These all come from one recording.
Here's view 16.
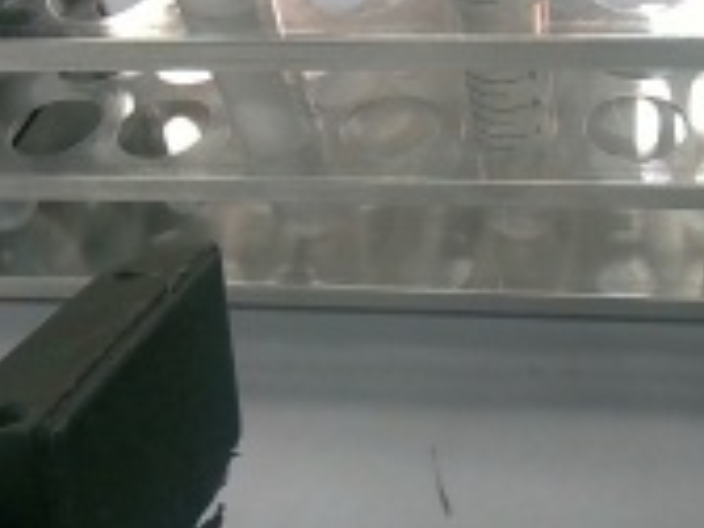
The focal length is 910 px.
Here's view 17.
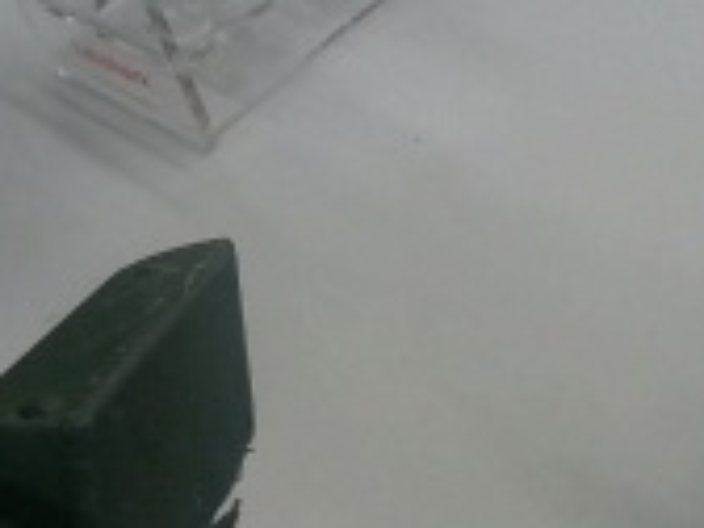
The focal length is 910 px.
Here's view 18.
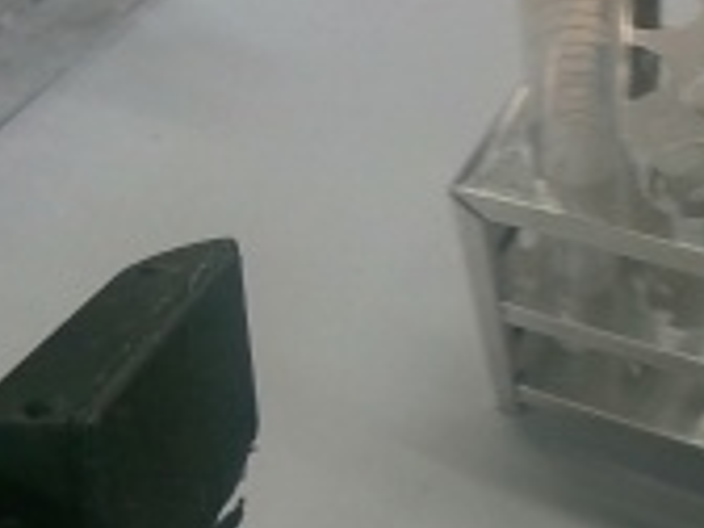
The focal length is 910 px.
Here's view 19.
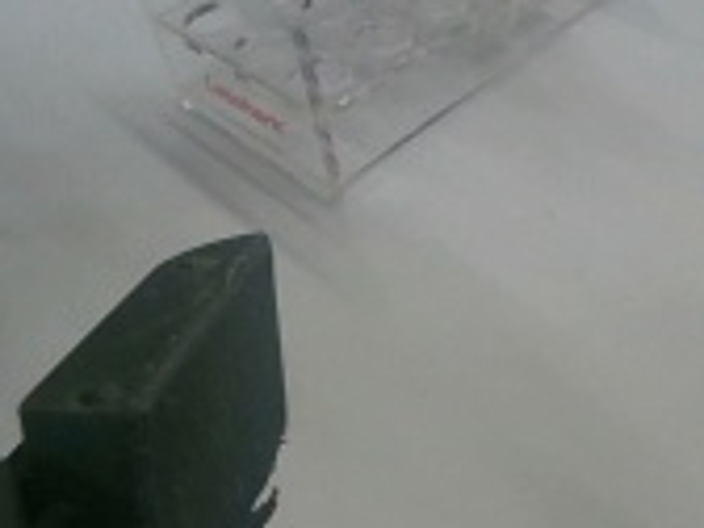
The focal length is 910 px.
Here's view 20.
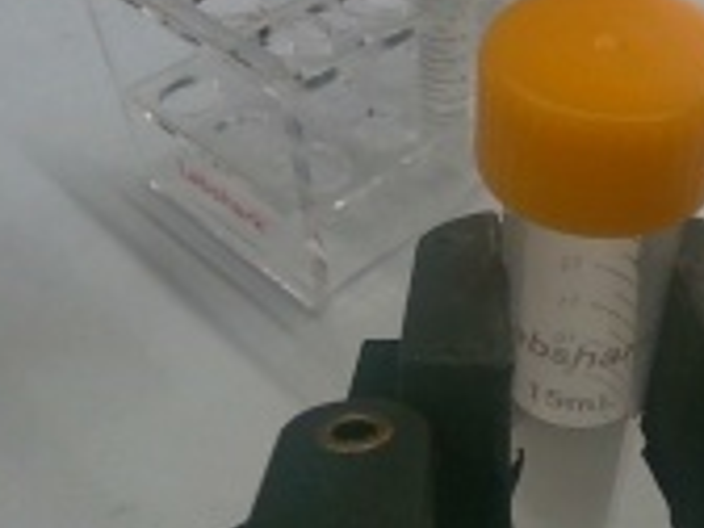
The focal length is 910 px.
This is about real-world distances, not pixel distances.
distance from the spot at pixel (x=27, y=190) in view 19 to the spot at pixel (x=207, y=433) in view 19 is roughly 242 millimetres
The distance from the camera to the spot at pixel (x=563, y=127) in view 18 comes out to 146 millimetres.
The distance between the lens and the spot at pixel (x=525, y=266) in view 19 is 251 millimetres.
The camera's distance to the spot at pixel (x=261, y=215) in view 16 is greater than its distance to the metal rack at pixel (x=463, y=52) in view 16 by 63 millimetres.
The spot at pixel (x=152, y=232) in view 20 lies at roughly 274 millimetres from the camera.
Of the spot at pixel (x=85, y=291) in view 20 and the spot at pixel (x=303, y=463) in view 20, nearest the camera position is the spot at pixel (x=303, y=463) in view 20.
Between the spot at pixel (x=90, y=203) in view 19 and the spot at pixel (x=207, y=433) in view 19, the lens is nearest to the spot at pixel (x=207, y=433) in view 19.
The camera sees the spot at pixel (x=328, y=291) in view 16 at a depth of 197 millimetres.
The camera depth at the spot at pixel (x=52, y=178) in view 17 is 299 millimetres.
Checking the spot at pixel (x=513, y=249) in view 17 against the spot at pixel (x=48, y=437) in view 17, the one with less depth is the spot at pixel (x=48, y=437) in view 17.
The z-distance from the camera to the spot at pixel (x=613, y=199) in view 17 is 247 millimetres.
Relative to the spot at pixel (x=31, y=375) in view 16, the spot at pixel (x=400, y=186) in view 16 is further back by 90 millimetres.
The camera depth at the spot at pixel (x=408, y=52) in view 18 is 319 millimetres.
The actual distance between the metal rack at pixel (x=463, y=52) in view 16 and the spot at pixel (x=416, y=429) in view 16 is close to 76 millimetres.
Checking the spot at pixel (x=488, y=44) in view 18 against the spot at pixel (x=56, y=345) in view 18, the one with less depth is the spot at pixel (x=56, y=345) in view 18.
